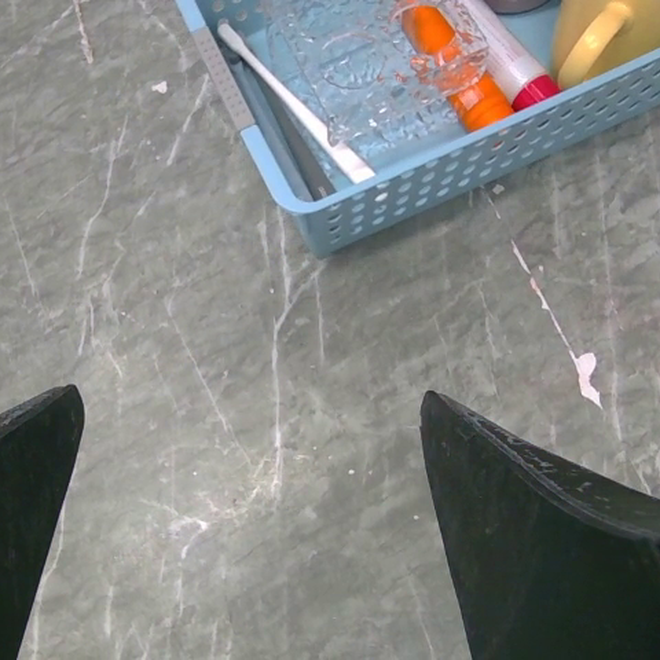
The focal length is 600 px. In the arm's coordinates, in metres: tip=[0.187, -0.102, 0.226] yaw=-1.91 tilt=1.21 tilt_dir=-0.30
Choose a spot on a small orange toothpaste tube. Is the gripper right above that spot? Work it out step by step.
Small orange toothpaste tube: at (479, 102)
Where the gripper would land: (299, 477)
Gap right in the picture ~ 0.120 m
Gap up in the picture ~ 0.234 m
Picture right, in the arm's axes = (cos(yaw), sin(yaw)) = (cos(-1.91), sin(-1.91)) = (-0.333, -0.943)
Picture up, in the arm's axes = (-sin(yaw), cos(yaw)) = (0.943, -0.333)
Move = gap right * picture right + gap up * picture up = 0.120 * (-0.333, -0.943) + 0.234 * (0.943, -0.333) = (0.181, -0.191) m
Target = tip + move = (0.187, -0.102) + (0.181, -0.191) = (0.368, -0.293) m
Length of the move = sqrt(0.181**2 + (-0.191)**2) = 0.263 m
Lined up (within 0.02 m)? 0.263 >= 0.02, so no
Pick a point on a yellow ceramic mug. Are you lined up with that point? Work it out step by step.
Yellow ceramic mug: at (608, 30)
Where the gripper would land: (299, 477)
Gap right in the picture ~ 0.169 m
Gap up in the picture ~ 0.219 m
Picture right, in the arm's axes = (cos(yaw), sin(yaw)) = (cos(-1.91), sin(-1.91)) = (-0.333, -0.943)
Picture up, in the arm's axes = (-sin(yaw), cos(yaw)) = (0.943, -0.333)
Move = gap right * picture right + gap up * picture up = 0.169 * (-0.333, -0.943) + 0.219 * (0.943, -0.333) = (0.150, -0.232) m
Target = tip + move = (0.187, -0.102) + (0.150, -0.232) = (0.337, -0.334) m
Length of the move = sqrt(0.150**2 + (-0.232)**2) = 0.276 m
Lined up (within 0.02 m)? 0.276 >= 0.02, so no
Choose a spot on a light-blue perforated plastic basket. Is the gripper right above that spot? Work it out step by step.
Light-blue perforated plastic basket: at (443, 171)
Where the gripper would land: (299, 477)
Gap right in the picture ~ 0.088 m
Gap up in the picture ~ 0.167 m
Picture right, in the arm's axes = (cos(yaw), sin(yaw)) = (cos(-1.91), sin(-1.91)) = (-0.333, -0.943)
Picture up, in the arm's axes = (-sin(yaw), cos(yaw)) = (0.943, -0.333)
Move = gap right * picture right + gap up * picture up = 0.088 * (-0.333, -0.943) + 0.167 * (0.943, -0.333) = (0.128, -0.139) m
Target = tip + move = (0.187, -0.102) + (0.128, -0.139) = (0.315, -0.241) m
Length of the move = sqrt(0.128**2 + (-0.139)**2) = 0.189 m
Lined up (within 0.02 m)? 0.189 >= 0.02, so no
